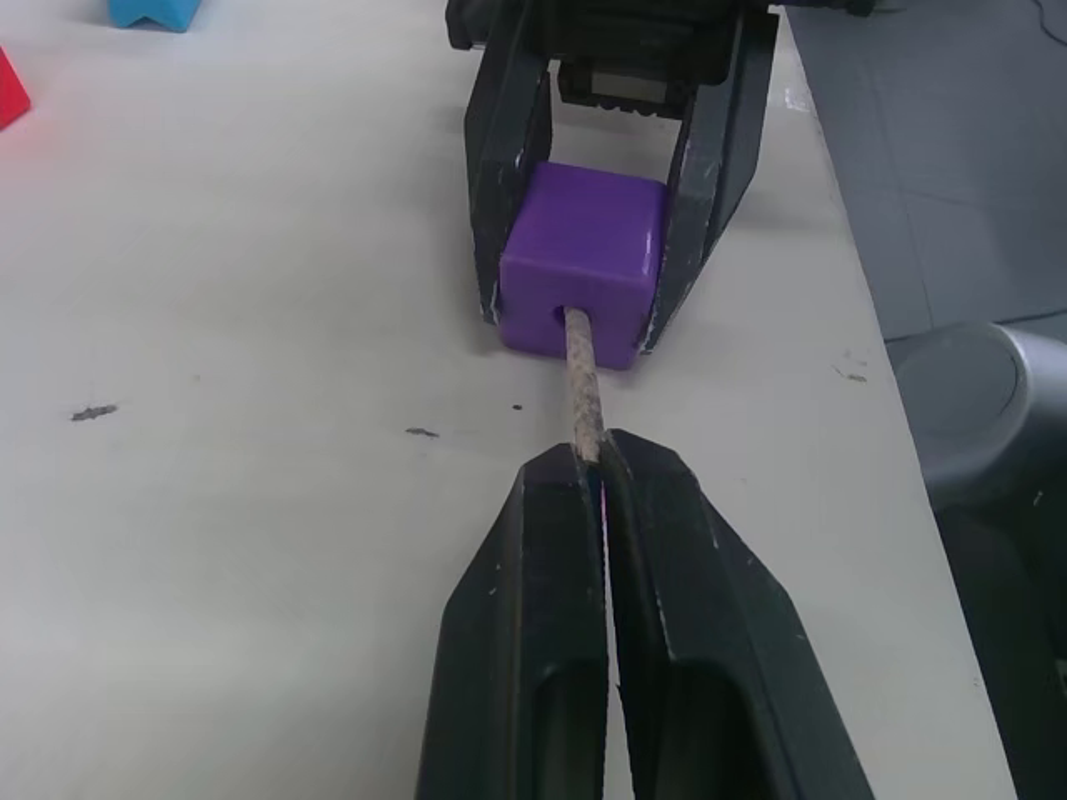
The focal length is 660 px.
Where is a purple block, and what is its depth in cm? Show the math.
Position in the image: (584, 245)
Opposite edges: (562, 355), (598, 170)
Size in pixels = √((598 − 562)² + (355 − 170)²) = 188 px
Actual size ≈ 3.9 cm
Distance from the camera = focal length × actual size ÷ size in pixels = 660 × 3.9 ÷ 188 = 13.7 cm
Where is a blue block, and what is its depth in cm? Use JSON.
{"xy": [179, 24], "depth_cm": 19.1}
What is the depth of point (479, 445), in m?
0.132
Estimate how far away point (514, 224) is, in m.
0.129
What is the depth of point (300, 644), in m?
0.108
